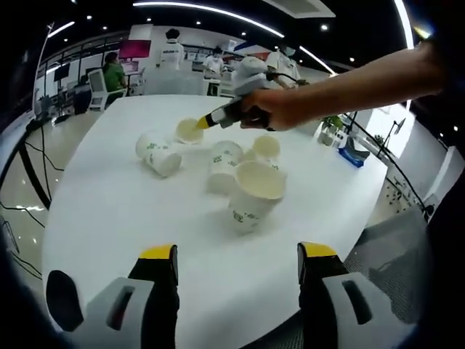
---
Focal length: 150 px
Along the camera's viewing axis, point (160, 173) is 269 mm out.
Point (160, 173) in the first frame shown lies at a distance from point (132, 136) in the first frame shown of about 231 mm.
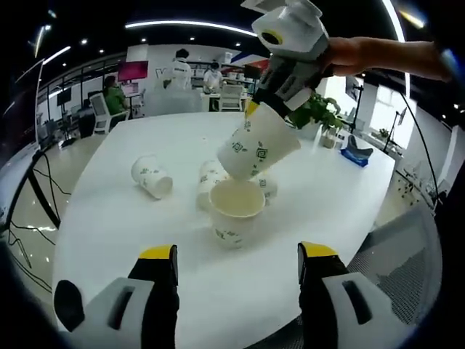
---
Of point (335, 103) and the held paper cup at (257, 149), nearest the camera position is the held paper cup at (257, 149).
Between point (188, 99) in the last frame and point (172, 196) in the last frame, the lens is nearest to point (172, 196) in the last frame.
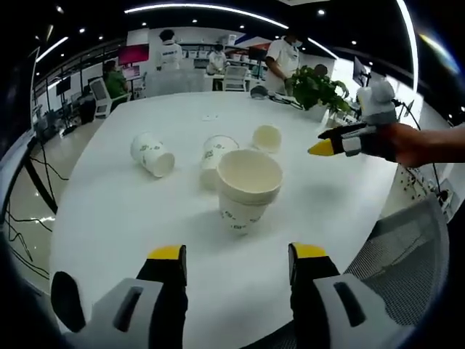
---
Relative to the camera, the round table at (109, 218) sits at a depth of 186 mm.
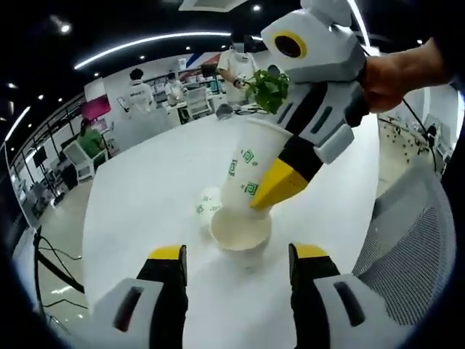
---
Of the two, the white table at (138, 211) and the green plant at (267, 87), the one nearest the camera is the white table.
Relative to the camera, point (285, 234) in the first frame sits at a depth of 247 mm.
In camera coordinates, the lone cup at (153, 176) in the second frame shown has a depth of 276 mm.
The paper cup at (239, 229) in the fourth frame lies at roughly 168 mm from the camera.
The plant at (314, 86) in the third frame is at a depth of 597 mm.
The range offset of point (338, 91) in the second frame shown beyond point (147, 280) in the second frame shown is 4027 mm.
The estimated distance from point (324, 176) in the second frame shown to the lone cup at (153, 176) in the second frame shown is 511 mm.
